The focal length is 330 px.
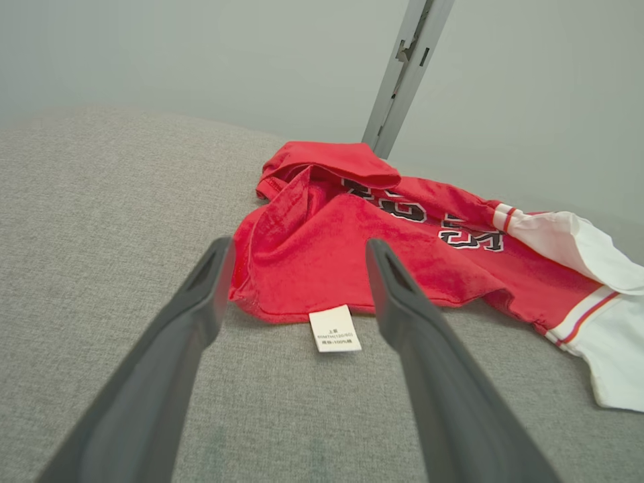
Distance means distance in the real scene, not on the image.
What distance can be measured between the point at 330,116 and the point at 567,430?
0.660 metres

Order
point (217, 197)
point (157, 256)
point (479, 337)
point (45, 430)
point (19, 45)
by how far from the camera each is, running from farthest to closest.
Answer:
point (19, 45), point (217, 197), point (479, 337), point (157, 256), point (45, 430)

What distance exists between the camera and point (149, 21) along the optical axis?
1.889ft

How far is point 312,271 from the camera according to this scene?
236 mm

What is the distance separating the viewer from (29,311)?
0.165 m

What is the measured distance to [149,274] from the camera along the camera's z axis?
20.4 cm

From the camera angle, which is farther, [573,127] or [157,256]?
[573,127]

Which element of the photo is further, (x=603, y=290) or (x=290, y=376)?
(x=603, y=290)

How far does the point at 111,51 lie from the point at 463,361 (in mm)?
808

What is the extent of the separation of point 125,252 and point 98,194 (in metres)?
0.076

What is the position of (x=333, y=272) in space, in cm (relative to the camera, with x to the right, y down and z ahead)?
(0.9, 2.3, 24.1)

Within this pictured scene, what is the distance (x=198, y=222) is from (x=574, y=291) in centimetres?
31.5

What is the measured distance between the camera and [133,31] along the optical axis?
583 millimetres

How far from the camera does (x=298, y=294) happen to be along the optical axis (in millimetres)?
218

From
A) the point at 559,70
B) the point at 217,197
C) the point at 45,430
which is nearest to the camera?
the point at 45,430

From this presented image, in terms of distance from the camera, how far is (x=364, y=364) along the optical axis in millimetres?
203

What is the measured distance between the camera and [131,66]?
622 mm

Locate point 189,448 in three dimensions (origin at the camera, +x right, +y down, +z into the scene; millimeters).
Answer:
(-62, 97, 148)

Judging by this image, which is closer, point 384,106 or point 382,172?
point 382,172

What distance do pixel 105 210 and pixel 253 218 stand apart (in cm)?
11.9

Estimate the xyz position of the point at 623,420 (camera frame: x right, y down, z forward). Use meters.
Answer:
(0.199, 0.118, 0.226)

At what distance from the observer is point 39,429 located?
134 mm

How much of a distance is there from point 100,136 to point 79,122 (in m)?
0.055
